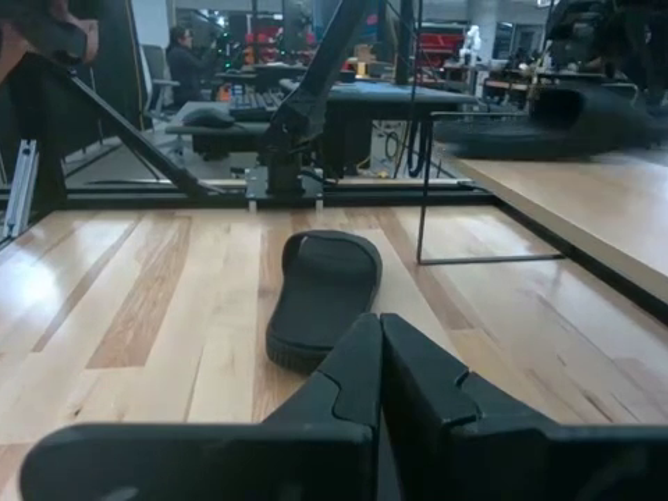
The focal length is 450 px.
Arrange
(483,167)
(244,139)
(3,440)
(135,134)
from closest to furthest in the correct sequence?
(3,440) → (483,167) → (135,134) → (244,139)

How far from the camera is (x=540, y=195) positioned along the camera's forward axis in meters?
0.336

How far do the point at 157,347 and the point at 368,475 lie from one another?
1.305 ft

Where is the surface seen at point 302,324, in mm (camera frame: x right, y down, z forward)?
(-27, 64, 389)

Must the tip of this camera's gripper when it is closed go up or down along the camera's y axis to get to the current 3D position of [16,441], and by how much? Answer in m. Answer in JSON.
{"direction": "down", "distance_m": 0.107}

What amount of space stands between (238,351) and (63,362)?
5.59 inches

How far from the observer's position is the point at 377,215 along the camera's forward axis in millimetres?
741

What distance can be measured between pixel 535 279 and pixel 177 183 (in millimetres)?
554

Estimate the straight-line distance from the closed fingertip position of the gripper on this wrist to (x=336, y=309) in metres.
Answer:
0.309

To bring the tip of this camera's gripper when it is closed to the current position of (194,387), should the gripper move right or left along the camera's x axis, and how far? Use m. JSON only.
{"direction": "left", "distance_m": 0.120}

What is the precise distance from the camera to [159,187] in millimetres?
780

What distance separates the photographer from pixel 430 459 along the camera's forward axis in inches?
2.61

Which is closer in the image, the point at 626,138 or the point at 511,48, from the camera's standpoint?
the point at 626,138

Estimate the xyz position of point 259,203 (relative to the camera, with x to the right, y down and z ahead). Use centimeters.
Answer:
(-12.3, -7.7, 75.6)

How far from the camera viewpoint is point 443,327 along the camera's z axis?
1.446 feet

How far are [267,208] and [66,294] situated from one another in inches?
13.90

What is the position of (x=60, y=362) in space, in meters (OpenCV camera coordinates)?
(-0.225, 0.092, 0.372)

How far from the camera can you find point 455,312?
46.7 cm

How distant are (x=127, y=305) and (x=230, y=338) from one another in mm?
127

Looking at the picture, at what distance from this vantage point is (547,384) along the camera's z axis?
0.366 m

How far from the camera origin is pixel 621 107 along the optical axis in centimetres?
42.4

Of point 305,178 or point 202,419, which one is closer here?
point 202,419

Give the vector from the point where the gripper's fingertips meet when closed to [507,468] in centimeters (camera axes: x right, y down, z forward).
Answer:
(0.5, 0.2, -6.6)

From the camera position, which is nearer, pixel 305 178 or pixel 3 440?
pixel 3 440

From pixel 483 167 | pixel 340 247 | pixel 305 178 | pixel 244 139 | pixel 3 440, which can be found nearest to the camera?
pixel 3 440

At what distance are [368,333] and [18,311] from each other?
18.65 inches

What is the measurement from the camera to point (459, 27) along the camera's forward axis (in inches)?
142.94
